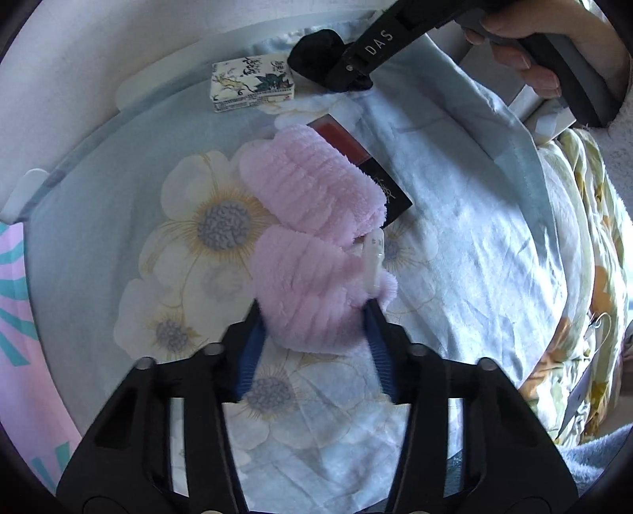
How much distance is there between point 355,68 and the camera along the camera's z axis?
0.14m

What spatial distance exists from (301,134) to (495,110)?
17.7 centimetres

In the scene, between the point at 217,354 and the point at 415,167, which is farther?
the point at 415,167

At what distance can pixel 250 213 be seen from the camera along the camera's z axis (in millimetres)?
155

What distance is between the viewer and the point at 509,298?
155 millimetres

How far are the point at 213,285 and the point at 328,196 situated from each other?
0.293ft

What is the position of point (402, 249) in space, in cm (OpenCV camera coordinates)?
(5.7, -0.2, 15.1)

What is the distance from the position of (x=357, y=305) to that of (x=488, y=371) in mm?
68

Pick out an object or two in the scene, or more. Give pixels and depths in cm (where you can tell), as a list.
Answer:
- small white tube [374,253]
- flowered sheet [455,237]: 15.9 cm
- white printed box [253,81]: 14.9 cm
- pink fluffy cloth [313,253]: 11.6 cm

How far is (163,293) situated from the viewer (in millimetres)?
140

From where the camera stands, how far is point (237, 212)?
0.507 ft

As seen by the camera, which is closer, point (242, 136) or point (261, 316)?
point (261, 316)

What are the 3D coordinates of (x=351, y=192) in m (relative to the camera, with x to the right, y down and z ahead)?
(0.019, -0.031, 0.122)

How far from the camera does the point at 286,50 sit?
0.17 meters

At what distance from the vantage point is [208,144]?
0.16m

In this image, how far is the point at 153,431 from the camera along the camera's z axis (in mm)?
46

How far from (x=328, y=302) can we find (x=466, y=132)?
0.688ft

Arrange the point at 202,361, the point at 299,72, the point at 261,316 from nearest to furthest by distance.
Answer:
1. the point at 202,361
2. the point at 261,316
3. the point at 299,72
